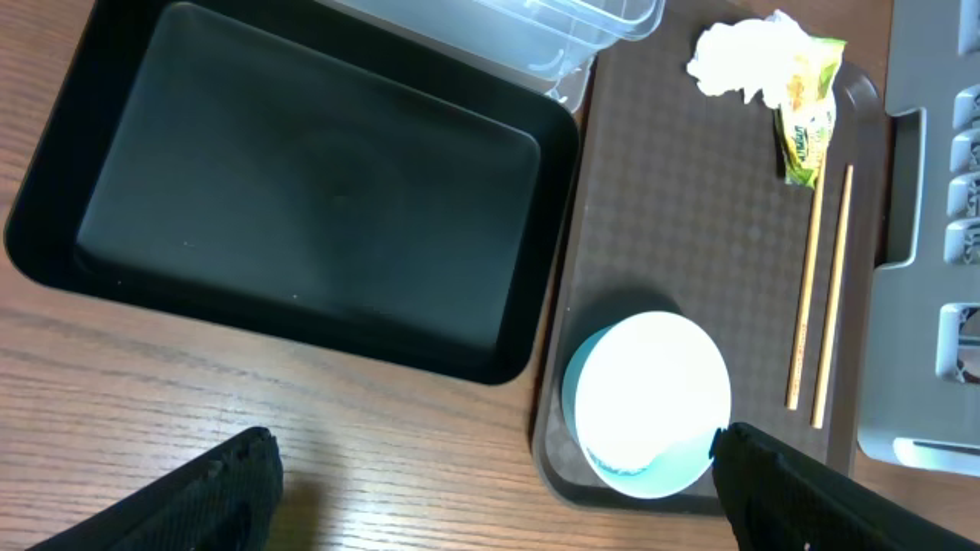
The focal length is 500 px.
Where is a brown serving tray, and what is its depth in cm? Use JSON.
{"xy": [692, 219], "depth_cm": 39.7}
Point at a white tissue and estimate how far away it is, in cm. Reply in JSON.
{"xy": [746, 51], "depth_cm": 39.0}
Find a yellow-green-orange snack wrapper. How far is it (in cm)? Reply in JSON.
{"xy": [807, 109], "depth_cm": 42.7}
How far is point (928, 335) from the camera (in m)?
0.407
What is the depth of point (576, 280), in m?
0.360
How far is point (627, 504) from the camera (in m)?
0.355
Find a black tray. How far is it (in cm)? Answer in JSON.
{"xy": [297, 184], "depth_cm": 30.4}
